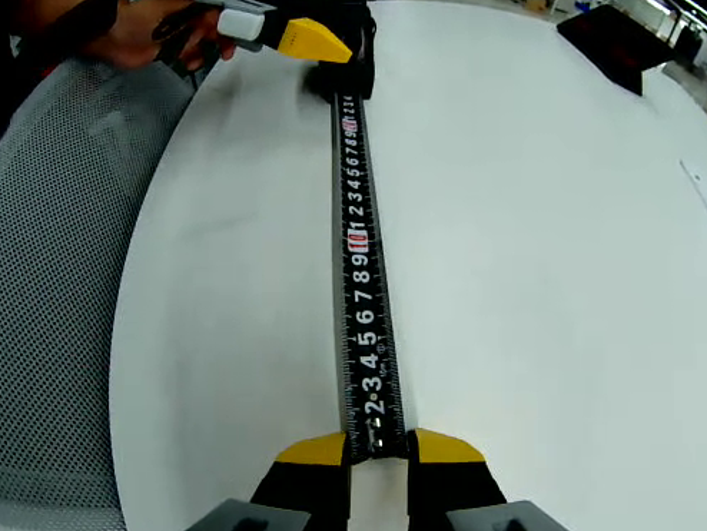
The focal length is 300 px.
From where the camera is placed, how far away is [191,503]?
0.11m

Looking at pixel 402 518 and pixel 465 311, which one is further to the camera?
pixel 465 311

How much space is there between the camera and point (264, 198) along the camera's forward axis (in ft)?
0.62

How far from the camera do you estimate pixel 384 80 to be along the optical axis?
0.24 metres

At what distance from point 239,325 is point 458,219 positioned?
13.5cm

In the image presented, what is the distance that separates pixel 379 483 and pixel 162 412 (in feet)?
0.41

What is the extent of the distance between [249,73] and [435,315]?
0.33m

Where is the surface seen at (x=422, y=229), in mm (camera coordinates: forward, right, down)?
(165, 38, -20)

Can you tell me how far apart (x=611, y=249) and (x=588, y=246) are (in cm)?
2.2

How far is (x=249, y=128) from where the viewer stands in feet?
0.75

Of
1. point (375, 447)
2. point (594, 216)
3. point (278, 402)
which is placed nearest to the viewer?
point (375, 447)

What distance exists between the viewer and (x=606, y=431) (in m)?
0.10

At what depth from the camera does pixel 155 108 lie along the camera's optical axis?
0.25 m

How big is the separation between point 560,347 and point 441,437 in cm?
8.8

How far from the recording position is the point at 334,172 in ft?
0.61

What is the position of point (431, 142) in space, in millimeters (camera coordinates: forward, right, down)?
(196, 53, -87)

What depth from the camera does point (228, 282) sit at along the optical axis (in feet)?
0.54

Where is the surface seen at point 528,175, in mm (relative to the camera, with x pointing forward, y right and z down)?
(177, 119, -64)

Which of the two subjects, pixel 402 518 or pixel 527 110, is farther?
pixel 527 110

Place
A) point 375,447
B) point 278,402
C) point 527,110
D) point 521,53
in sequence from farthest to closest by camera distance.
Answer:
point 521,53, point 527,110, point 278,402, point 375,447

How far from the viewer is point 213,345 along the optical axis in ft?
0.49

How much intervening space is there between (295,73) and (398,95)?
11.9 centimetres

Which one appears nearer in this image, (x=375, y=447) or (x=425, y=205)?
(x=375, y=447)
